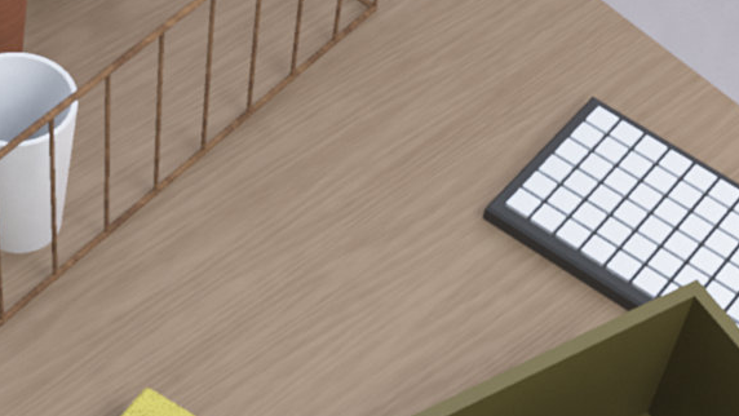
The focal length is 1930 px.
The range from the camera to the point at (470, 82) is 1.31 m.
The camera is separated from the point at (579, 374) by 1.05 m.
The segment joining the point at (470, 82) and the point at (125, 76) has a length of 0.23 m.
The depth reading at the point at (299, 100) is 1.28 m.
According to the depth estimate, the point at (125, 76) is 1.28 m from the camera.
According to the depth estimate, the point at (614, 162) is 1.26 m from the camera.
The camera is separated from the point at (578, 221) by 1.22 m.
